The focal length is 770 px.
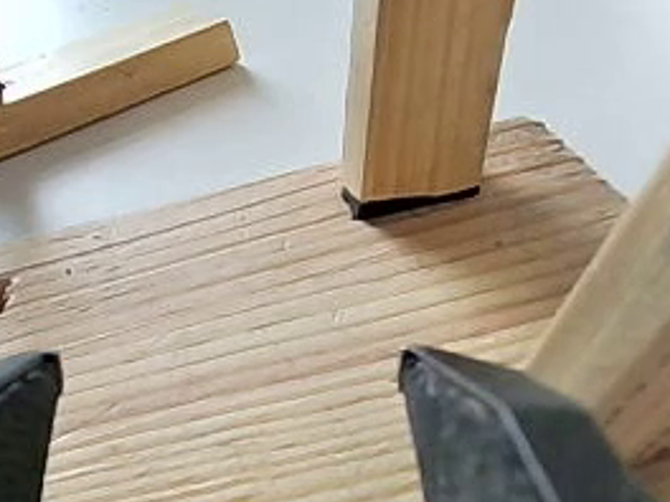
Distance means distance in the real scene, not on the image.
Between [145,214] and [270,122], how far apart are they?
84 millimetres

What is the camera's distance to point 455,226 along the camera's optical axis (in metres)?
0.20

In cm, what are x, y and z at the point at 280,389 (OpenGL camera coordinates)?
(-1.2, -3.0, -16.3)

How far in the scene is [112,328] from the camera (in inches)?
7.15

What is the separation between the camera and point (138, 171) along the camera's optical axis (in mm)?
270

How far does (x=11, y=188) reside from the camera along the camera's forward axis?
0.27 m

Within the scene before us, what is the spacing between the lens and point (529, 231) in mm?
199

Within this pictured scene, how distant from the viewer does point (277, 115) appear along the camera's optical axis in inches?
11.32

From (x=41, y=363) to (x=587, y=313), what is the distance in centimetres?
7.9

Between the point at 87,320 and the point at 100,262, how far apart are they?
22 mm

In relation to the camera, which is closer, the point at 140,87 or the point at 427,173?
the point at 427,173

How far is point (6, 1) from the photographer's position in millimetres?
385

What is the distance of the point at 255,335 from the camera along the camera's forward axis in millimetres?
176

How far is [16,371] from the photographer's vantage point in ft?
0.28

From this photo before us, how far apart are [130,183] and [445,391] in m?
0.20

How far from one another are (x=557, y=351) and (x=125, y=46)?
0.23m

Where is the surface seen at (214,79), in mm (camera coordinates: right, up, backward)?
(-49, 68, -312)

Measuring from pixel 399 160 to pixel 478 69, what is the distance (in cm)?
2.8

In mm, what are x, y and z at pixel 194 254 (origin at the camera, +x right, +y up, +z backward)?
(-37, -1, -201)
